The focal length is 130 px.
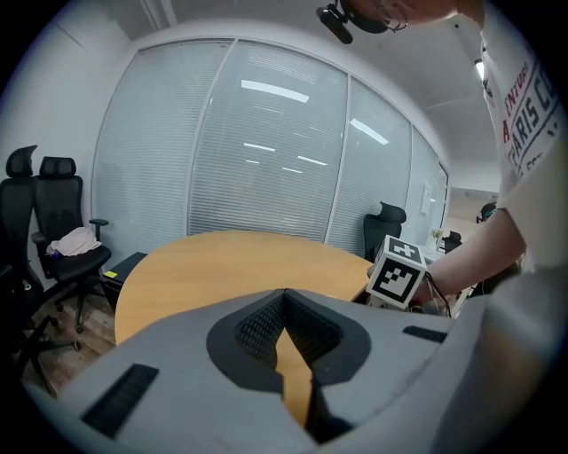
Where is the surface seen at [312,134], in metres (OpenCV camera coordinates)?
(0.217, -0.687, 0.883)

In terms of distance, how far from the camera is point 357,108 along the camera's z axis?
90.5cm

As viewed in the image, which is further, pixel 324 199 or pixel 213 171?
pixel 324 199

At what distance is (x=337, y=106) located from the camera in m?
0.87

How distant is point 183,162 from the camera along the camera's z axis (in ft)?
2.38

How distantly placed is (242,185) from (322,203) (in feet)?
2.00

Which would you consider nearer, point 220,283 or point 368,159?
point 220,283

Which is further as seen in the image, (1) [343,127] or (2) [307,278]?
(1) [343,127]

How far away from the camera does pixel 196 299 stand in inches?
9.44

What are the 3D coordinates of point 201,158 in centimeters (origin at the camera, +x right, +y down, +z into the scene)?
(-54.2, -44.5, 75.1)

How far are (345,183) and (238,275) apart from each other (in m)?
1.04

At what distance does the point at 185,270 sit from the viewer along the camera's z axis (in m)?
0.32

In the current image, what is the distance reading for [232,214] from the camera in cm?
88.1

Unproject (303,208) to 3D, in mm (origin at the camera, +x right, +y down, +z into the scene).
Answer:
(150, -125, 993)

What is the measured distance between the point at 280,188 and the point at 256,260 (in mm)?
583

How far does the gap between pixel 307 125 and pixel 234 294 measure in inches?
44.03

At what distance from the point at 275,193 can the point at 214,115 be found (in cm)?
70.6

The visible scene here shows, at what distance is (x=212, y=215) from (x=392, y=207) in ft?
4.89

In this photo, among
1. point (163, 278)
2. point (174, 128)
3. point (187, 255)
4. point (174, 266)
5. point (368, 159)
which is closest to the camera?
point (163, 278)

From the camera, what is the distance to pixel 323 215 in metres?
1.04

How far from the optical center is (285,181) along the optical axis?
917mm

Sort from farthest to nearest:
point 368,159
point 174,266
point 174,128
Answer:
1. point 368,159
2. point 174,128
3. point 174,266

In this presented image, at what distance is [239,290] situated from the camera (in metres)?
0.31
